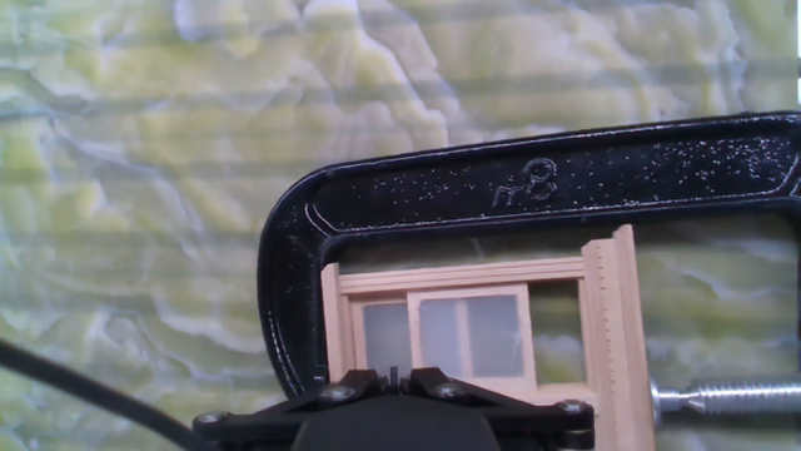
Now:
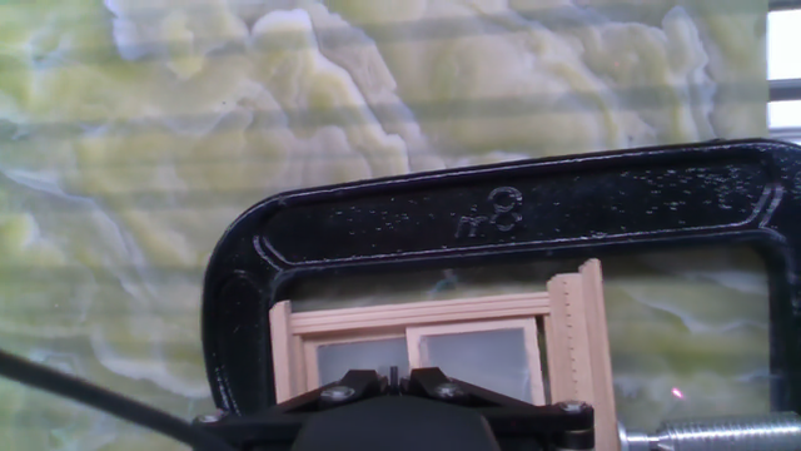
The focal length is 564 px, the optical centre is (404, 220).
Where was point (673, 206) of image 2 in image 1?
[704, 175]
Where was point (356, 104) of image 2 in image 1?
[399, 81]
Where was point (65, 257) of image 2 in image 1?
[129, 222]
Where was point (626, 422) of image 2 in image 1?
[658, 380]
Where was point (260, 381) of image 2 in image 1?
[309, 337]
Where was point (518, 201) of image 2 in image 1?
[553, 171]
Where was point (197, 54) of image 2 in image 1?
[251, 35]
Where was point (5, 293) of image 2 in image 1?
[74, 256]
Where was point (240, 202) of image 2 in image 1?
[291, 173]
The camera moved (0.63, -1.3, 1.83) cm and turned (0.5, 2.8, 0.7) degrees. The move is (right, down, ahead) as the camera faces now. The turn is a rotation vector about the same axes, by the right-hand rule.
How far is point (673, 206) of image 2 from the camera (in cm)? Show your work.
Match in image 1: (704, 175)
Lens distortion: small
Without the rotation = (704, 175) rotated by (-0.5, -2.8, -0.7) degrees = (669, 178)
Shift in y = 178 - 206 = -28 px
Pixels from centre = 178 - 220 = -42 px
Depth = (focal length * move down - pixels from centre * move ahead) / shift = (564 * (-1.3) - (-42) * 1.83) / (-28) = (-733.2 - (-76.86)) / (-28) = -656.34 / (-28) = 23.4 cm
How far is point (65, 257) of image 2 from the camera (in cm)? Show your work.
Match in image 1: (129, 222)
Lens distortion: small
Without the rotation = (129, 222) rotated by (-0.5, -2.8, -0.7) degrees = (94, 231)
Shift in x = 94 - 65 = 29 px
Pixels from centre = 94 - 404 = -310 px
Depth = (focal length * move right - pixels from centre * move ahead) / shift = (564 * 0.63 - (-310) * 1.83) / 29 = (355.32 - (-567.3)) / 29 = 922.62 / 29 = 31.8 cm
